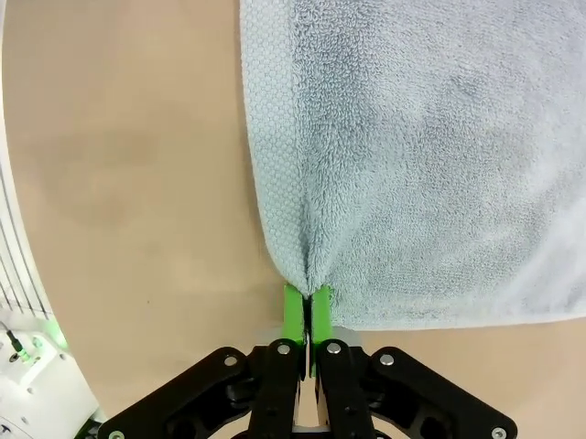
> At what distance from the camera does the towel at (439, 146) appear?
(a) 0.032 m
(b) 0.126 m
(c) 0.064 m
(b)
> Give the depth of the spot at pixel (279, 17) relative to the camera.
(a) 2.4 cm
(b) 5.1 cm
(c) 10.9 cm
(c)
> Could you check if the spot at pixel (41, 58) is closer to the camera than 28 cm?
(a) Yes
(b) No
(a)
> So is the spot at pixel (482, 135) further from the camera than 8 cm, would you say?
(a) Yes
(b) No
(a)
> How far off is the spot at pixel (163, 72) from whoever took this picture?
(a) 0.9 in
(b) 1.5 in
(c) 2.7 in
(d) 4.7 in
(d)
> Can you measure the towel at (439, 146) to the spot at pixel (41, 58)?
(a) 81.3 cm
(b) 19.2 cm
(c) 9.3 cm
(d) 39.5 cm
(b)
